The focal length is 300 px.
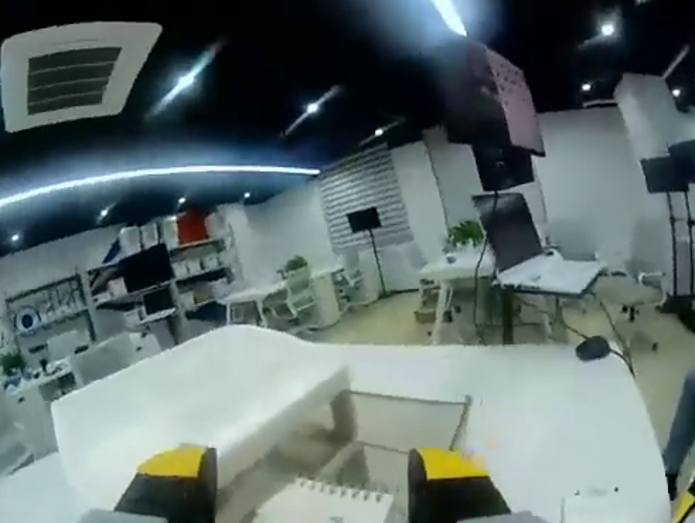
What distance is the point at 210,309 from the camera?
15.228ft

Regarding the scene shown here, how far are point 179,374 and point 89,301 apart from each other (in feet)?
15.442

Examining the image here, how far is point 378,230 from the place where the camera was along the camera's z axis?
5.003 meters

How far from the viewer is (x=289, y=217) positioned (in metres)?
5.590

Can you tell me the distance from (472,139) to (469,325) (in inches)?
84.44

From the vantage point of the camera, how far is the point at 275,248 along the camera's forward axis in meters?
5.767

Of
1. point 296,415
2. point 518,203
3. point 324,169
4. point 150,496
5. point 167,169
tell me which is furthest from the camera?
point 324,169

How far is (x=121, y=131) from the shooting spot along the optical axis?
6.855 feet

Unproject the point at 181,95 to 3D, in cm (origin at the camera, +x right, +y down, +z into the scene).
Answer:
(-142.0, -159.7, 212.4)

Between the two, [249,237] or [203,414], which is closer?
[203,414]

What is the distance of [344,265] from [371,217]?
36.53 inches

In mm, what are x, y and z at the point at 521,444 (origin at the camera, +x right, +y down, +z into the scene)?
(270, 251, 325)

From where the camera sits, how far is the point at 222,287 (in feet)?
16.787

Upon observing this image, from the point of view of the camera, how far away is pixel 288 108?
312.7 centimetres

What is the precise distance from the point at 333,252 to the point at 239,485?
17.152ft

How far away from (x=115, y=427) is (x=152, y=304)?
309.1 centimetres

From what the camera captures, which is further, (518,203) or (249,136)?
(249,136)

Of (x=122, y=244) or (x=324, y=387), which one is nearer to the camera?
(x=324, y=387)

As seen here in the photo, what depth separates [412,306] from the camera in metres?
4.091

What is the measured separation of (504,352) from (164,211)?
218.00 inches

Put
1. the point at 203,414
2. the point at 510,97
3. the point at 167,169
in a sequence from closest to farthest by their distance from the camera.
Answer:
1. the point at 203,414
2. the point at 510,97
3. the point at 167,169

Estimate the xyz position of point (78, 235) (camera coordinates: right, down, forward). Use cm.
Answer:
(-418.1, -62.7, 329.8)

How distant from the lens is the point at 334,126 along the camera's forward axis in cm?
394.8
